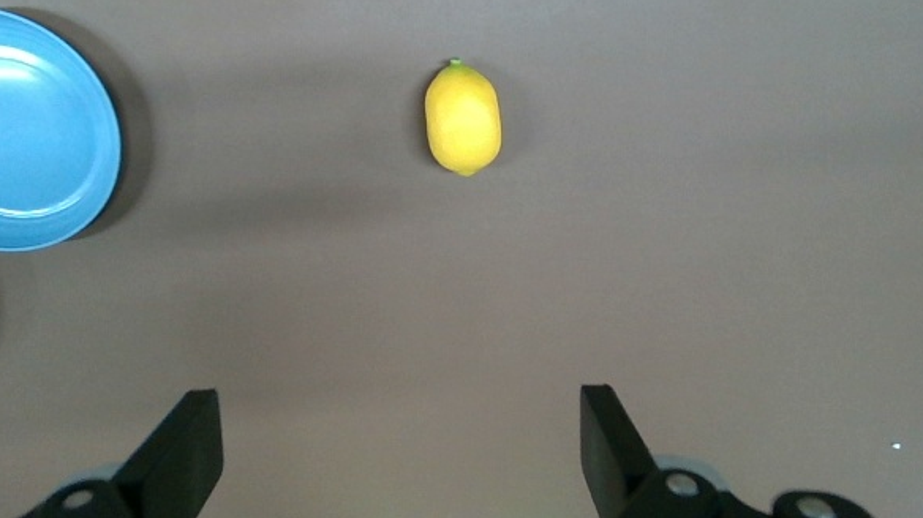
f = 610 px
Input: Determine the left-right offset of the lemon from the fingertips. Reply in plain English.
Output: 0.028 m to the right to line up with the lemon.
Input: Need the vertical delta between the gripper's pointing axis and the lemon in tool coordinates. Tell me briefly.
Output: Looks like 0.075 m up.
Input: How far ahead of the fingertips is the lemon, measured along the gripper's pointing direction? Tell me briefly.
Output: 0.309 m forward.
